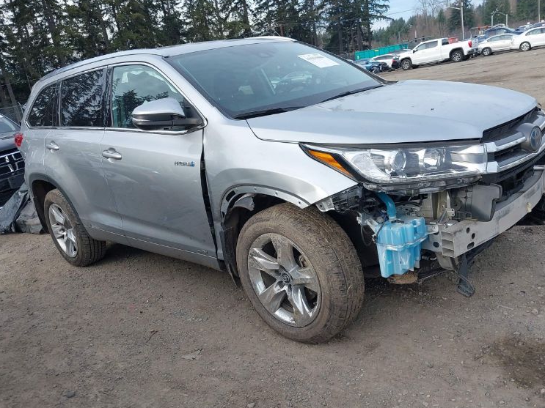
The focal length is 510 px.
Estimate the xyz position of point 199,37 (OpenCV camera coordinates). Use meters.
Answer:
(-7.30, -16.75, 51.55)

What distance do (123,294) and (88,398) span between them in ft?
4.91

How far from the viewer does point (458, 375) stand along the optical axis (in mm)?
2725

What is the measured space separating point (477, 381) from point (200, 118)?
7.44 feet

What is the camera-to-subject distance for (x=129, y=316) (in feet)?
13.2

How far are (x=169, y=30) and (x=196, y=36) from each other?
9.75 ft

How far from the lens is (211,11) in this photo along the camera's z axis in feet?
172

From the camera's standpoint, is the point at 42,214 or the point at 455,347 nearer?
the point at 455,347

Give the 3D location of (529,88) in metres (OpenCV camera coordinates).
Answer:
(6.92, -3.09, 13.54)

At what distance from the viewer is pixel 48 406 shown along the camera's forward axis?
3.02 m

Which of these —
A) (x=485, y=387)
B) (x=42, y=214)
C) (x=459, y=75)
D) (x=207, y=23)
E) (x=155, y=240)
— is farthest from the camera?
(x=207, y=23)

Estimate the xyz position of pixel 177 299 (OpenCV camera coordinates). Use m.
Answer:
(-0.78, 0.78, 4.17)

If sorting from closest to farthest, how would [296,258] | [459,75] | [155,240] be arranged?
[296,258], [155,240], [459,75]

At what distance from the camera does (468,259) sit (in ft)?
9.84

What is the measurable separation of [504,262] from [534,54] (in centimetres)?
2929

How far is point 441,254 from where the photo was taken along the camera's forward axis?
277 centimetres

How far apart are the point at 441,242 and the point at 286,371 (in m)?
1.18

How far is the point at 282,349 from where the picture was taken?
3.24 m

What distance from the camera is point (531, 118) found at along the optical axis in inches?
128

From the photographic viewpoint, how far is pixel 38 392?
10.5 feet

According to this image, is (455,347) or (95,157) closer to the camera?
(455,347)

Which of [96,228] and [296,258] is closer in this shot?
[296,258]

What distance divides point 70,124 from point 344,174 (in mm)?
2984
